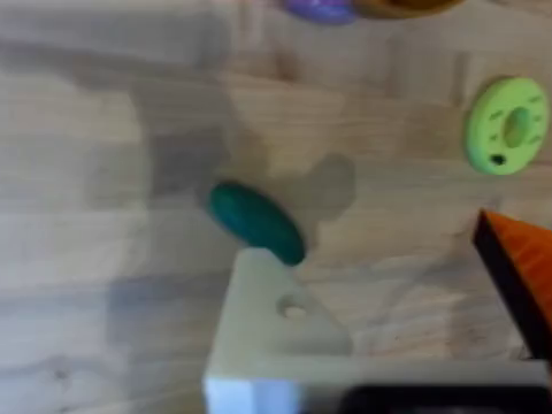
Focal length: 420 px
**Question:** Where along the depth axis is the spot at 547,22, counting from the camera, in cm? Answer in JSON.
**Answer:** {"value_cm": 37.8}

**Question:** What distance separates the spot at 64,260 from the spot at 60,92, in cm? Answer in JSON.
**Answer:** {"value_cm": 10.3}

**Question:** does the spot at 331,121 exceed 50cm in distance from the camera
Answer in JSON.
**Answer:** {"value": false}

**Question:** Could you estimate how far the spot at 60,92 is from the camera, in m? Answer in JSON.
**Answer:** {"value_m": 0.251}

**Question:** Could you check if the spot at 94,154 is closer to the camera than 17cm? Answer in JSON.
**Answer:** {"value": false}

